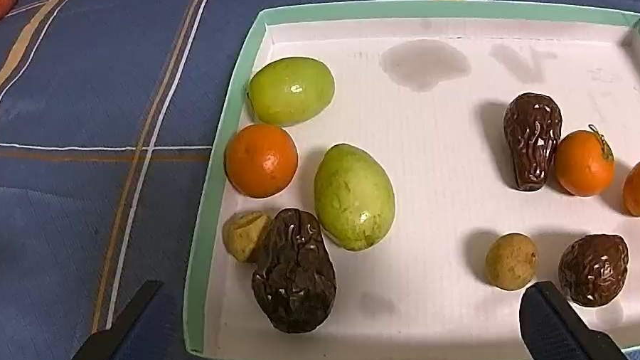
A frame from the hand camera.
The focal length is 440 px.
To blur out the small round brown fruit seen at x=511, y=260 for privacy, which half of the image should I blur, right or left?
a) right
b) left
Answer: a
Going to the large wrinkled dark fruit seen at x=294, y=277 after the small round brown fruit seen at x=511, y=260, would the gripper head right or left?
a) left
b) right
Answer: a
